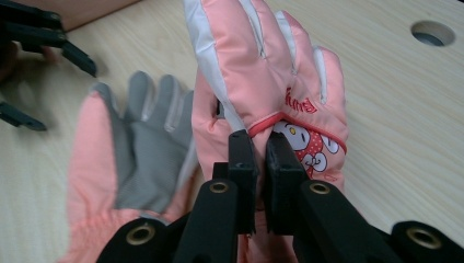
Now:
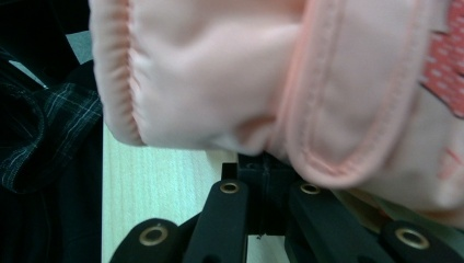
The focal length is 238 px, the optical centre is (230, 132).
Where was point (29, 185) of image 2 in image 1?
out of view
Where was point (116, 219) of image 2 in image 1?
out of view
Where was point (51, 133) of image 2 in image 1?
out of view
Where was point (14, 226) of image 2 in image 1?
out of view
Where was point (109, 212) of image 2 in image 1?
out of view
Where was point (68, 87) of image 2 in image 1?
out of view
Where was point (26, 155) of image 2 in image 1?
out of view
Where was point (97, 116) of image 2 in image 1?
out of view
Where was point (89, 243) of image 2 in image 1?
out of view
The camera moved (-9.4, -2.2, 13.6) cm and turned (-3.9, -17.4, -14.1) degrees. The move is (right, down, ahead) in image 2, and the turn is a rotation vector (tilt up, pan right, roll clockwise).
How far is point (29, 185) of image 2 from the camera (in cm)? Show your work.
Same point in image 1: out of view, so can't triangulate
Depth by eye ≈ 22.8 cm
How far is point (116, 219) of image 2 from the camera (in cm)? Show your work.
Same point in image 1: out of view, so can't triangulate
Depth by eye ≈ 13.2 cm
